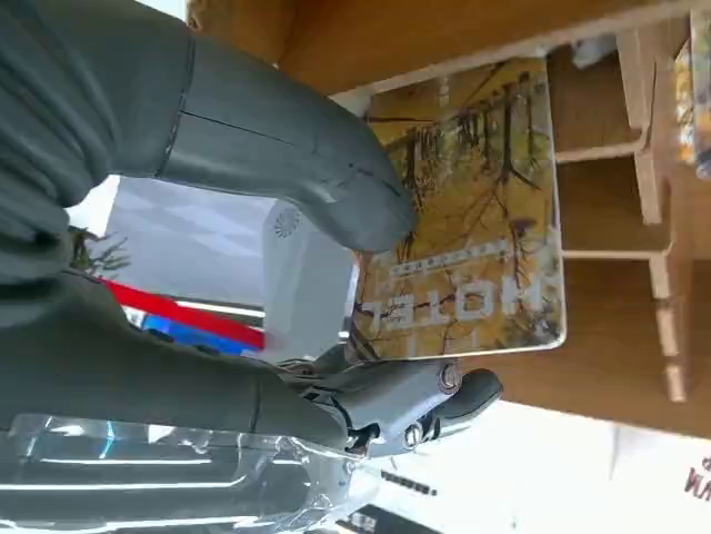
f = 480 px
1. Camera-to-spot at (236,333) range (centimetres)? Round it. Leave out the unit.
117
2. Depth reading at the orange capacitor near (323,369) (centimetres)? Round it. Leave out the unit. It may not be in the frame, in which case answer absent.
absent
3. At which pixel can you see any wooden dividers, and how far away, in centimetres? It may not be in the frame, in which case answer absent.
(650,144), 9 cm
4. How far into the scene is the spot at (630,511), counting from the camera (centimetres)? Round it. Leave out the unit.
53
